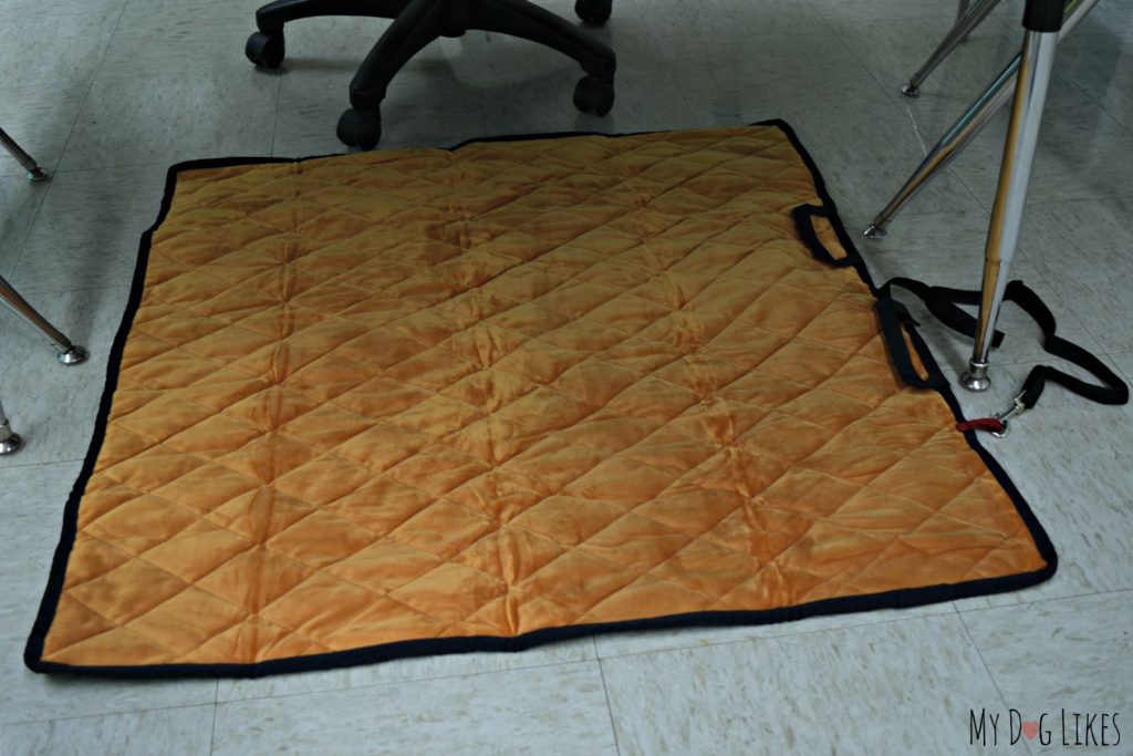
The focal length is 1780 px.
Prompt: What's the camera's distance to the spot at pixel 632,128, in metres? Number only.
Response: 2.25

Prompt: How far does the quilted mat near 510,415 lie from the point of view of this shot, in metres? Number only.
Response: 1.75

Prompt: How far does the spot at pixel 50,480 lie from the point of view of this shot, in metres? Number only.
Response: 1.71

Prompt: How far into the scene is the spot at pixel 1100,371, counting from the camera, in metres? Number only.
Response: 1.81

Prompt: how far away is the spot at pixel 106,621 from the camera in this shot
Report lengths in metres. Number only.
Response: 1.55

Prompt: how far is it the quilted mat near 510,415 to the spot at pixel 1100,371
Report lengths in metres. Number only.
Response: 0.60

